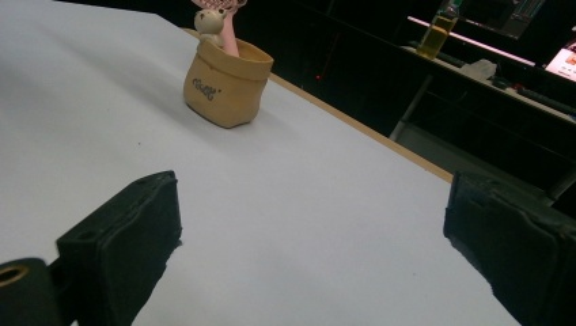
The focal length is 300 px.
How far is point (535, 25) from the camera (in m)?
1.269
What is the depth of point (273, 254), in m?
0.197
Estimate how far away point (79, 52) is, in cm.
34.9
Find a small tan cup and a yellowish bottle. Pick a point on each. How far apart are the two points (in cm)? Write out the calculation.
Small tan cup: pixel (227, 78), depth ≈ 28.6 cm
Yellowish bottle: pixel (444, 19), depth ≈ 110.2 cm
Gap in the image plane ≈ 79.4 cm
Depth gap = 110.2 - 28.6 = 81.6 cm
Total distance = √(gap in the image plane² + depth gap²) = √(79.4² + 81.6²) = 113.9 cm
